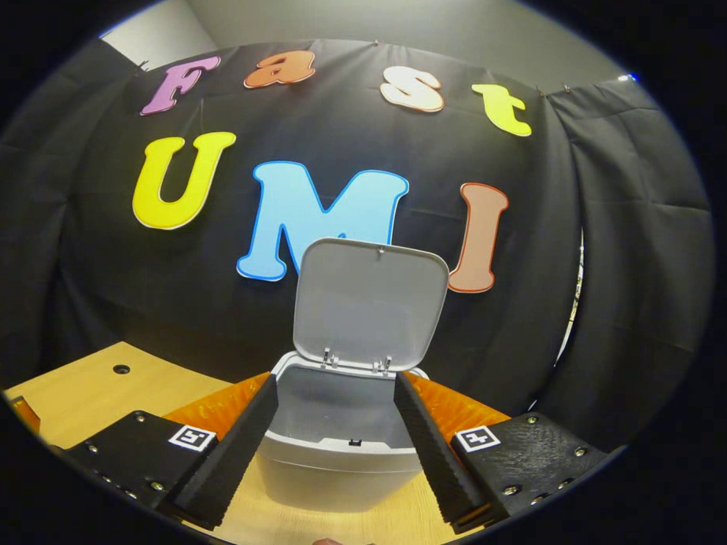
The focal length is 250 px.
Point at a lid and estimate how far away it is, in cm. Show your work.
Position in the image: (372, 286)
Opposite edges: (296, 297), (439, 316)
Span in the image = sqrt((439 - 296)^2 + (316 - 297)^2) = 144 px
Physical span: about 18.5 cm
Distance from the camera = focal length * physical span / span in the image = 250 * 18.5 / 144 = 32.1 cm
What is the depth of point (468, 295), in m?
0.534
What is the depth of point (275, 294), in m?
0.516
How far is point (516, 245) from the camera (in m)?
0.517
